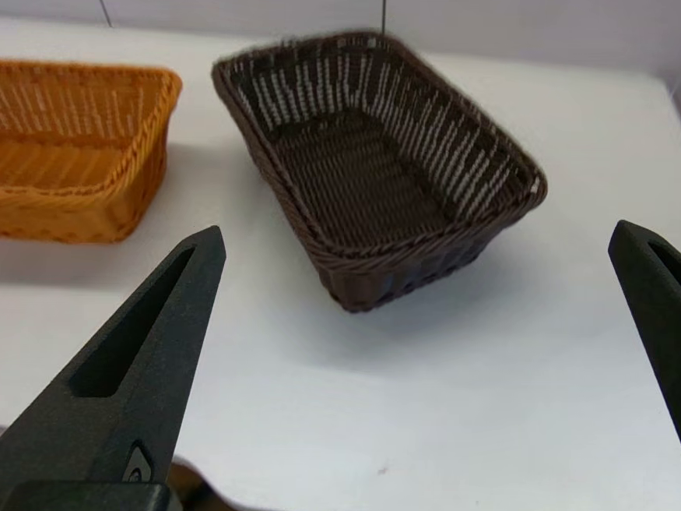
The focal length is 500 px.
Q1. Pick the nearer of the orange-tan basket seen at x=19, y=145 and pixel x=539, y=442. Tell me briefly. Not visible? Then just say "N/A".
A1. Pretty sure it's pixel x=539, y=442.

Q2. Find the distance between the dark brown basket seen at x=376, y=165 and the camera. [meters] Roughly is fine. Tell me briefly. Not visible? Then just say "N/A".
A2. It's 0.53 meters away.

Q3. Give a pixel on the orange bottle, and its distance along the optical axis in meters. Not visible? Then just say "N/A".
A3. N/A

